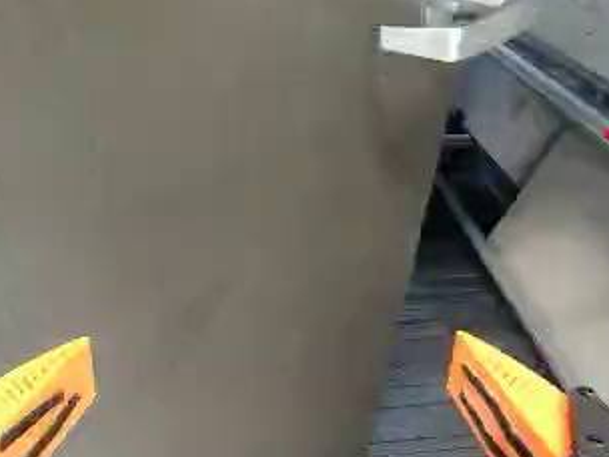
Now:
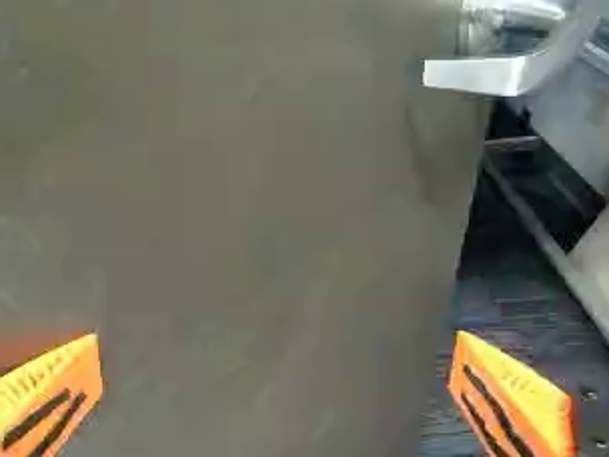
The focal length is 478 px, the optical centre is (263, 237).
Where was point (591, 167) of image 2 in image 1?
[510, 160]
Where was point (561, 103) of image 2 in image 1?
[488, 103]
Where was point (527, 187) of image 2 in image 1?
[457, 181]
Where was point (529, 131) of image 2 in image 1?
[463, 130]
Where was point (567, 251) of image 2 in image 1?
[486, 235]
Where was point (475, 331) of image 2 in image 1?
[401, 303]
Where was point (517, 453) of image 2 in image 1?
on the gripper
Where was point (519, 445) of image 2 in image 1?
on the gripper
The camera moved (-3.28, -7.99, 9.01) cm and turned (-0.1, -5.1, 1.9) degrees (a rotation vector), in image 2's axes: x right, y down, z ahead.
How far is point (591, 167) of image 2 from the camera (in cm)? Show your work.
Same point in image 1: (510, 160)
Lens distortion: small
Without the rotation = (510, 160) rotated by (0.1, 5.1, -1.9) degrees = (564, 146)
Shift in x = 564 − 591 = -27 px
Pixels from centre = 564 − 263 = 301 px
Depth = (focal length × move right − pixels from centre × move ahead) ÷ shift = (478 × (-3.28) − 301 × 9.01) ÷ (-27) = (-1567.84 − 2712.01) ÷ (-27) = -4279.85 ÷ (-27) = 158.5 cm
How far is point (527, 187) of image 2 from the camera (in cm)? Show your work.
Same point in image 1: (457, 181)
Lens distortion: small
Without the rotation = (457, 181) rotated by (0.1, 5.1, -1.9) degrees = (506, 170)
Shift in x = 506 − 527 = -21 px
Pixels from centre = 506 − 263 = 243 px
Depth = (focal length × move right − pixels from centre × move ahead) ÷ shift = (478 × (-3.28) − 243 × 9.01) ÷ (-21) = (-1567.84 − 2189.43) ÷ (-21) = -3757.27 ÷ (-21) = 178.9 cm
